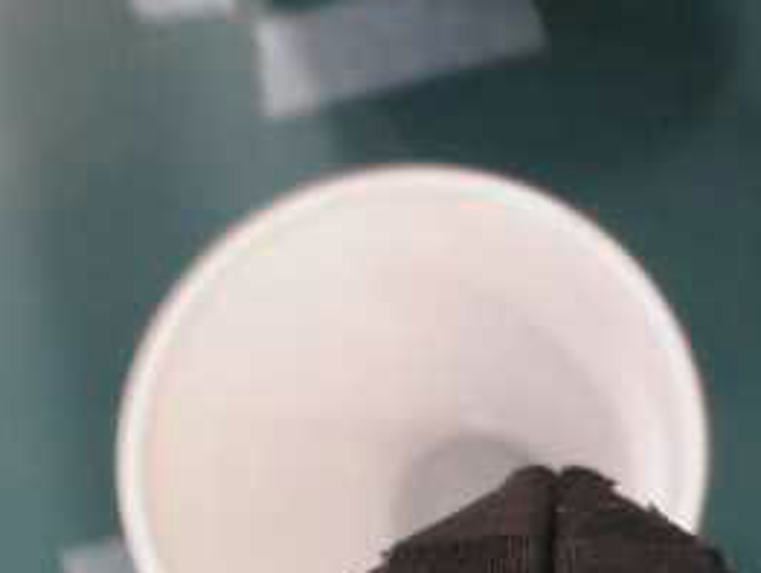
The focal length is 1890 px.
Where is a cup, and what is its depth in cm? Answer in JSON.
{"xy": [367, 388], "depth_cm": 30.6}
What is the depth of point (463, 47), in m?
0.342
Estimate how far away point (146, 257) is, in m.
0.338
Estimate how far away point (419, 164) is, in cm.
33.8
